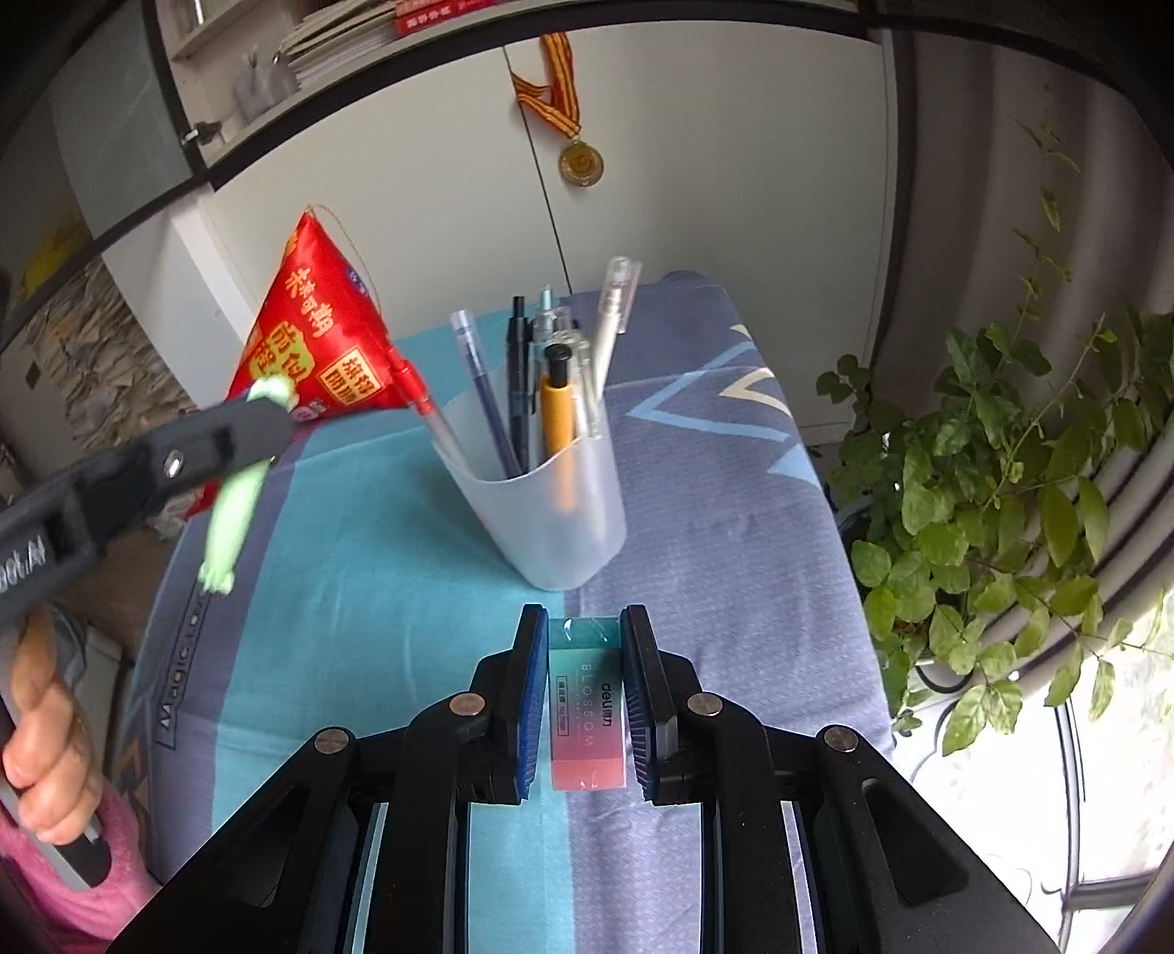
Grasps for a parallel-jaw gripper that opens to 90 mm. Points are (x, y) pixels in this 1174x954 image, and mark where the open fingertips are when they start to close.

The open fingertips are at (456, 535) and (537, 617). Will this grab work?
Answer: No

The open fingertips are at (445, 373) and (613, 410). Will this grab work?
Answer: Yes

